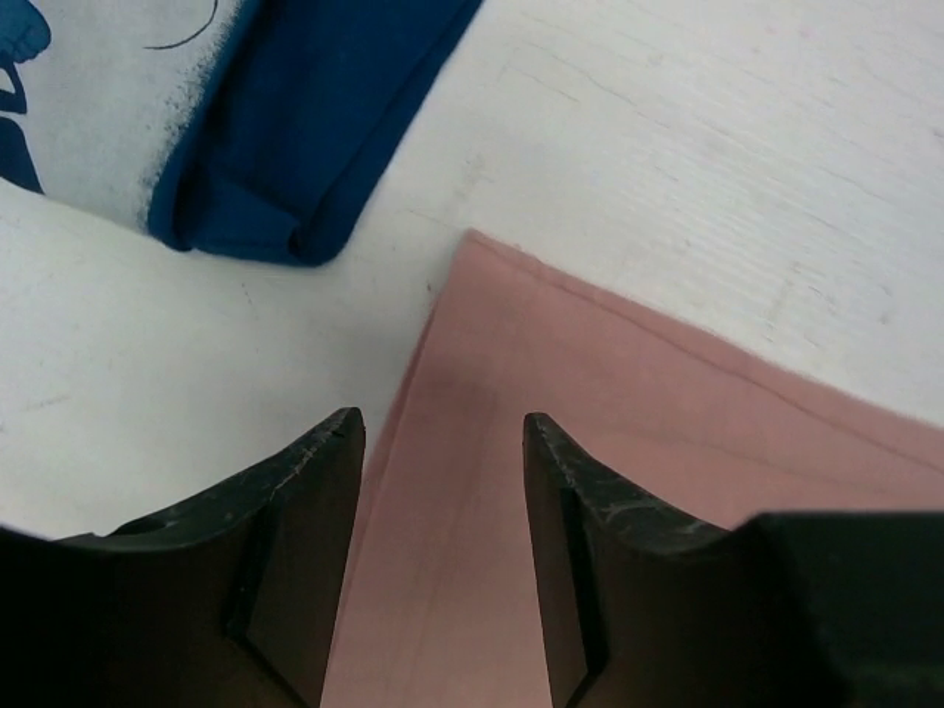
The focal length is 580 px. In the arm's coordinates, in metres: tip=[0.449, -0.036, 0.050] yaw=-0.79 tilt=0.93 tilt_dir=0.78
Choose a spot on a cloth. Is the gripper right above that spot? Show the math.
Cloth: at (719, 431)
Going straight down, the gripper lands at: (445, 416)
Offset right in the picture ≈ 0.087 m
Offset up in the picture ≈ -0.005 m
Picture right, in the arm's axes = (cos(yaw), sin(yaw)) = (cos(-0.79), sin(-0.79)) = (0.704, -0.710)
Picture up, in the arm's axes = (-sin(yaw), cos(yaw)) = (0.710, 0.704)
Move = offset right * picture right + offset up * picture up = 0.087 * (0.704, -0.710) + (-0.005) * (0.710, 0.704) = (0.058, -0.065) m
Target = tip + move = (0.449, -0.036) + (0.058, -0.065) = (0.507, -0.101) m
Distance to move = sqrt(0.058^2 + (-0.065)^2) = 0.087 m
Lined up (within 0.02 m)? 0.087 >= 0.02, so no
